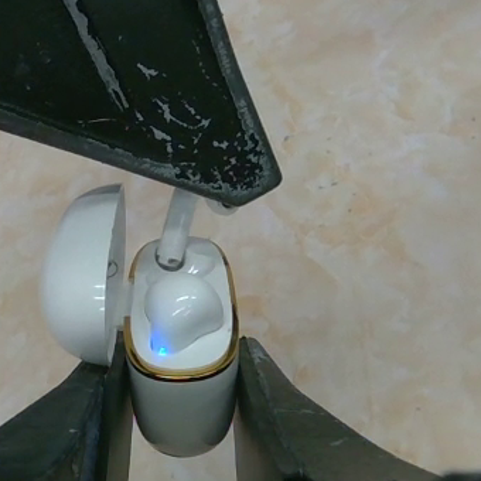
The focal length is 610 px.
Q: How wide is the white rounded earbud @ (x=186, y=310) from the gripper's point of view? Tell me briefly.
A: It measures about 1.4 cm.
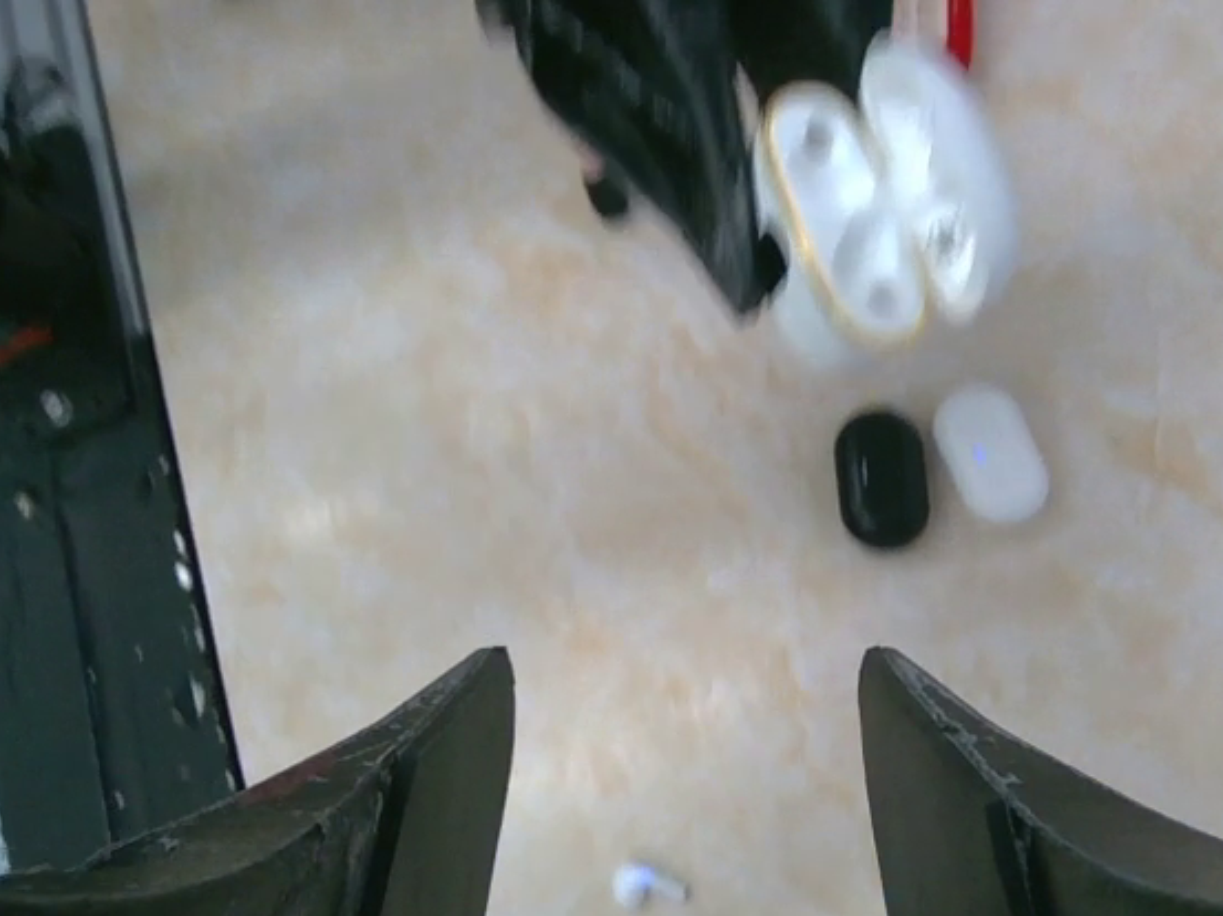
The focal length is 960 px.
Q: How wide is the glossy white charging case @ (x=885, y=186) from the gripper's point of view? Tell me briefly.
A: It measures about 4.5 cm.
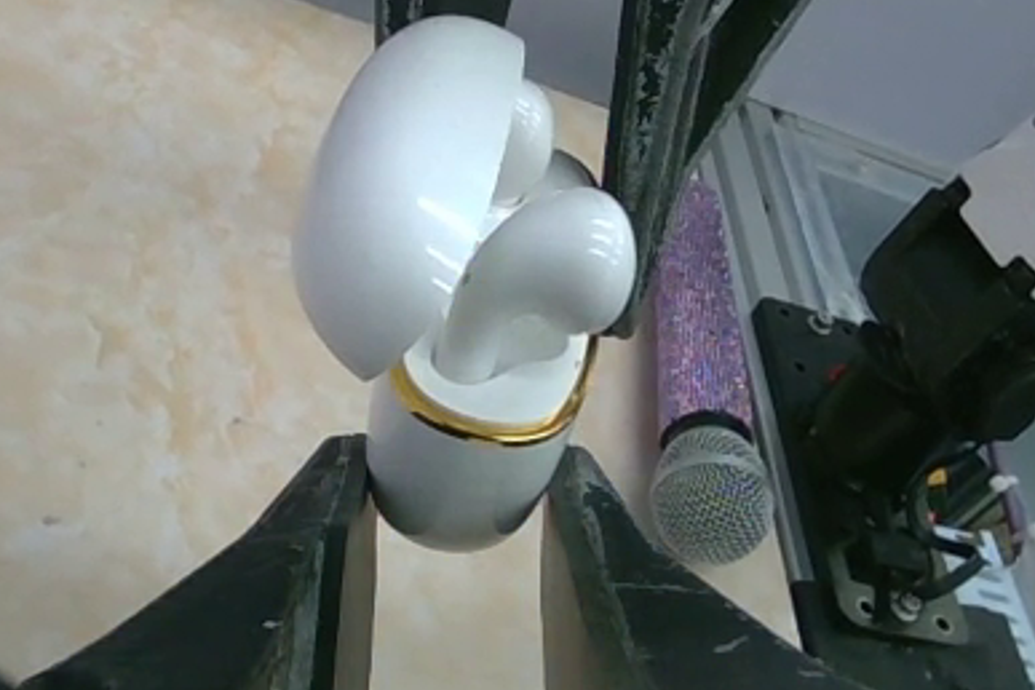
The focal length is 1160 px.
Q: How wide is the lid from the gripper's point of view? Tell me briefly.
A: It measures about 1.8 cm.
